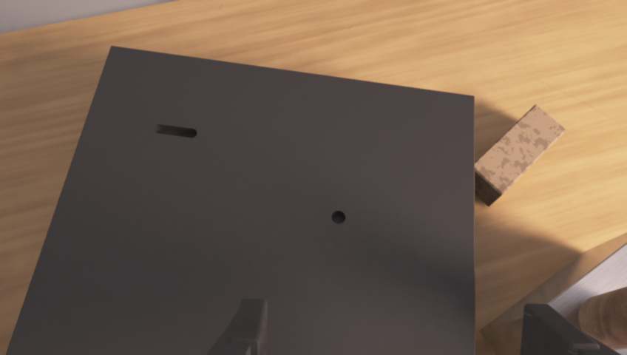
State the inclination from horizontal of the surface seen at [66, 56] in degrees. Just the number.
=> 0
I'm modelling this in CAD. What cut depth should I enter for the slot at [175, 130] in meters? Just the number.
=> 0.005
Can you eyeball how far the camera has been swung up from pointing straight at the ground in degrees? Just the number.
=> 23
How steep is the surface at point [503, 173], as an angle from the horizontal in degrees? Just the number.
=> 0
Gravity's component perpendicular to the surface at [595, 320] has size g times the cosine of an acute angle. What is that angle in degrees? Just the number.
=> 90
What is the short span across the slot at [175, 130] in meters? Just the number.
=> 0.005
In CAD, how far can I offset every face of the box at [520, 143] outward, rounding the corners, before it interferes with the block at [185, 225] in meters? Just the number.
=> 0.005
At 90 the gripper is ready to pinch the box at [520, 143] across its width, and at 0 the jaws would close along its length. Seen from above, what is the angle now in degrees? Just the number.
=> 44
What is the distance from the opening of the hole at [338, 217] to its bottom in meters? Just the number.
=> 0.006
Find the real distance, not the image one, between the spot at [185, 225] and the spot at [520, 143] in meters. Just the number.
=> 0.167
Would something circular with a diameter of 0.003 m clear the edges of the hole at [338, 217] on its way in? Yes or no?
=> yes
